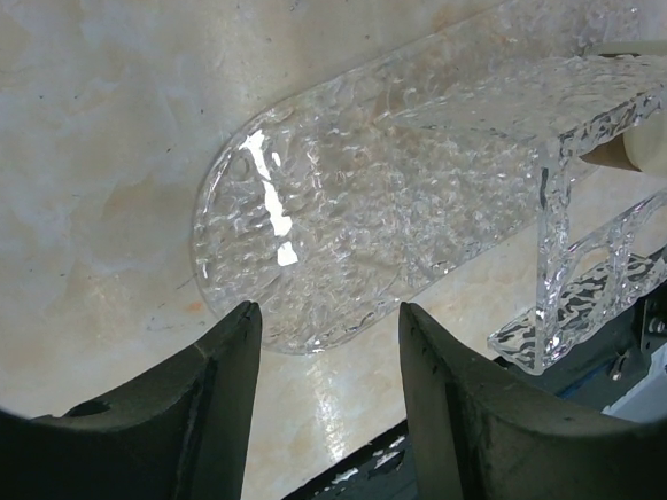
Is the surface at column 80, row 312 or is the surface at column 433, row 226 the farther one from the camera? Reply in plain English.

The surface at column 433, row 226 is farther.

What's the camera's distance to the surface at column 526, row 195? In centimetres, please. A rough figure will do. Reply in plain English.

About 28 centimeters from the camera.

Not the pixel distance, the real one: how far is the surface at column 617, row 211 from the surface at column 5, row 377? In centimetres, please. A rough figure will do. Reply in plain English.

Roughly 37 centimeters in a straight line.

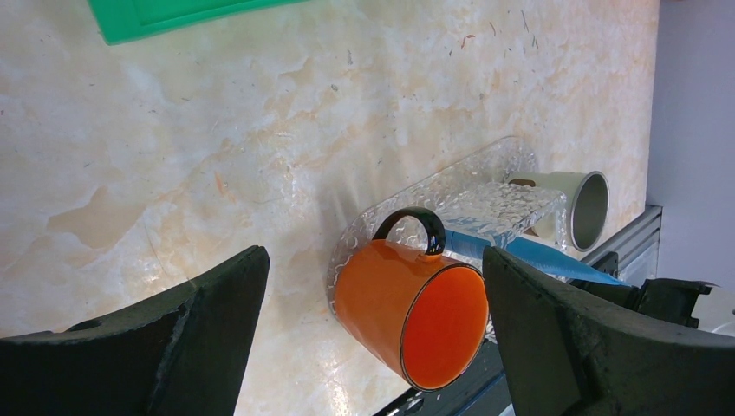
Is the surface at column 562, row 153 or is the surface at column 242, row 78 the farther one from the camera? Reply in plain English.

The surface at column 562, row 153 is farther.

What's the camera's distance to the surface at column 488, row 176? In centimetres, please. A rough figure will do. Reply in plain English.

About 39 centimeters from the camera.

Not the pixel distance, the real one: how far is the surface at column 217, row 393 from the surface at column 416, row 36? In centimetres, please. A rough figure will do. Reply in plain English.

Roughly 29 centimeters in a straight line.

